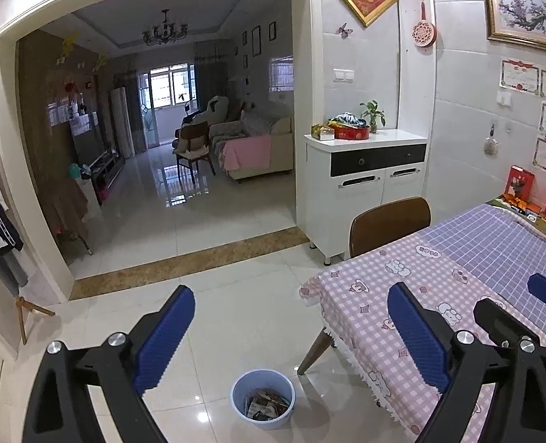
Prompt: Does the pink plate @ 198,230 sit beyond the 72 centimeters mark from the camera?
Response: I can't spot any pink plate.

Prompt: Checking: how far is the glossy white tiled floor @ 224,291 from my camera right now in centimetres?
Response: 163 centimeters

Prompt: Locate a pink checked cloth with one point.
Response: 376,304

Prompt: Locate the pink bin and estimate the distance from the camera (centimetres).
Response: This image doesn't seem to have a pink bin in it.

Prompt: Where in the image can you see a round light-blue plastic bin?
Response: 262,399

